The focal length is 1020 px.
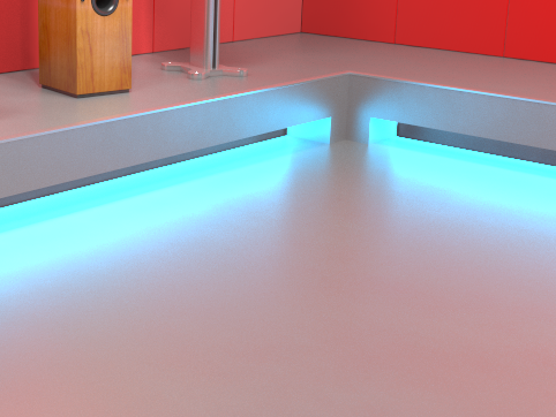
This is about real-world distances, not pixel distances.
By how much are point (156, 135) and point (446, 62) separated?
1.51 m

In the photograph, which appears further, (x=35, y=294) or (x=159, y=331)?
(x=35, y=294)

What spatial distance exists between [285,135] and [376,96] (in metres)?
0.38

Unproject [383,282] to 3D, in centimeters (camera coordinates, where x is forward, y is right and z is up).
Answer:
(240, 24, -17)

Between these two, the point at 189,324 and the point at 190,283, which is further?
the point at 190,283

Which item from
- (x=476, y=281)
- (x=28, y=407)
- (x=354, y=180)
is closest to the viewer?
(x=28, y=407)

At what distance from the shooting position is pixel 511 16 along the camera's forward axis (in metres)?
4.17

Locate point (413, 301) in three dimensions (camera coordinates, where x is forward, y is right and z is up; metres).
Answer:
(2.30, 0.29, -0.20)

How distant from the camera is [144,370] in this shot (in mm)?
1897

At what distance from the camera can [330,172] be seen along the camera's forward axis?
11.0 ft

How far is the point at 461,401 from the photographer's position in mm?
1863

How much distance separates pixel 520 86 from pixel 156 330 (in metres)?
1.95

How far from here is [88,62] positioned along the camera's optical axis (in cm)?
306

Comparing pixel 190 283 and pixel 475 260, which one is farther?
pixel 475 260

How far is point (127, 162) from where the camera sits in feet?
9.50

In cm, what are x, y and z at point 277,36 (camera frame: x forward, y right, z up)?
(464, 0, 78)

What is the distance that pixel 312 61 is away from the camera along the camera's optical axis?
3944 millimetres

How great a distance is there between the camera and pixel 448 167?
3468mm

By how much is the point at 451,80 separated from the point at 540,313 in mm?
1529

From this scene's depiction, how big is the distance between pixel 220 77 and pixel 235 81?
8 cm

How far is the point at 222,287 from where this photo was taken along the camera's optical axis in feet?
7.60

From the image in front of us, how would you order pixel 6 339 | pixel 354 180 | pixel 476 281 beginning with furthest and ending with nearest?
pixel 354 180
pixel 476 281
pixel 6 339

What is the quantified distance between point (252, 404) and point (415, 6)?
2.94 metres
